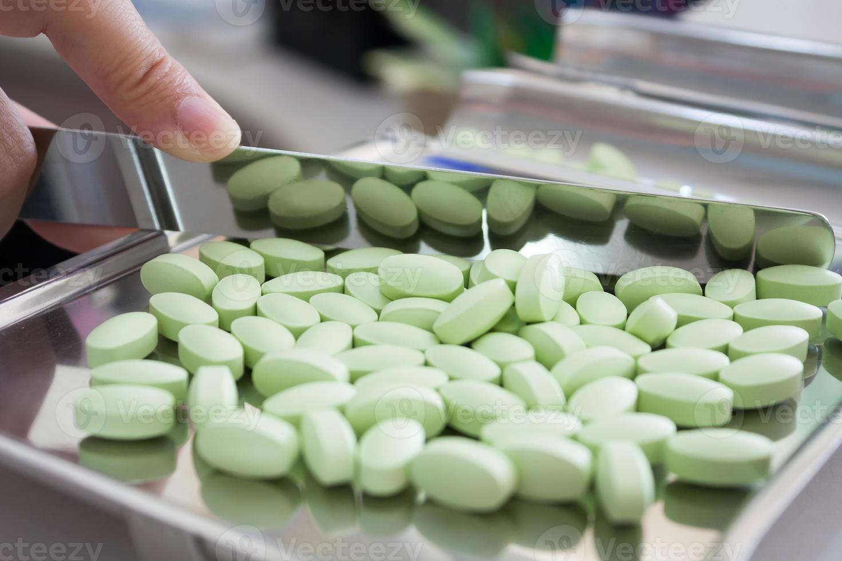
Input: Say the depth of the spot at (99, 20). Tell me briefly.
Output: The distance from the camera to the spot at (99, 20) is 22.4 cm.
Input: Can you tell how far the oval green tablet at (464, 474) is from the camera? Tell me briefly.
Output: The oval green tablet at (464, 474) is at a depth of 15.9 cm.
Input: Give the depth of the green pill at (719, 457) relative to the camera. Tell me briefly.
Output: The green pill at (719, 457) appears at a camera distance of 16.2 cm.
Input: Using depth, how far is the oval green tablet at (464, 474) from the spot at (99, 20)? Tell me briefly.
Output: distance from the oval green tablet at (464, 474) to the spot at (99, 20) is roughly 13.0 cm
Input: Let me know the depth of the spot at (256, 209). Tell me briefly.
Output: The spot at (256, 209) sits 23.1 cm from the camera.
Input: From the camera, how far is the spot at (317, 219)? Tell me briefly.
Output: The spot at (317, 219) is at a depth of 23.2 cm.
